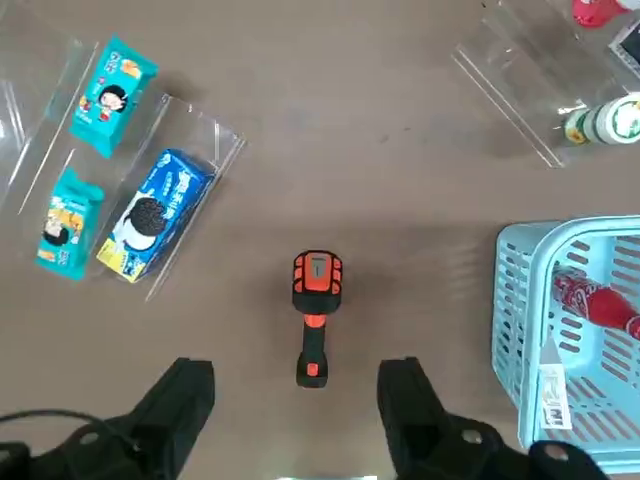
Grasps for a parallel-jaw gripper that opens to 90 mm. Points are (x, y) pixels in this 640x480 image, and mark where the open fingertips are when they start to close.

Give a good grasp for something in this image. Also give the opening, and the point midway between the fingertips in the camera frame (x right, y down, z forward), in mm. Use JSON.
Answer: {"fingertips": [[94, 64], [157, 109]], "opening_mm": 85, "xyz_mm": [-232, -184, 452]}

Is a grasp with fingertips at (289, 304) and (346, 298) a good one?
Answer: Yes

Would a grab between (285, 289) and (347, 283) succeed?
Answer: Yes

